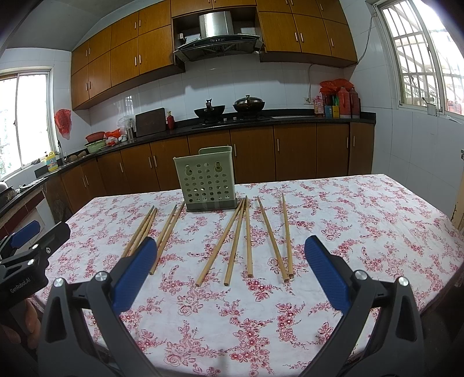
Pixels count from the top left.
Camera directions only: what left/right, up/down and forward/back move takes the wooden chopstick at pixel 213,255 to the grey-green perforated utensil holder at pixel 205,174? Use inches.
Answer:
1.1 in to the left, 5.8 in up, 4.5 in forward
For grasp planning: is the width of the grey-green perforated utensil holder at pixel 205,174 more than 2 in? Reply YES or NO.
Answer:
YES
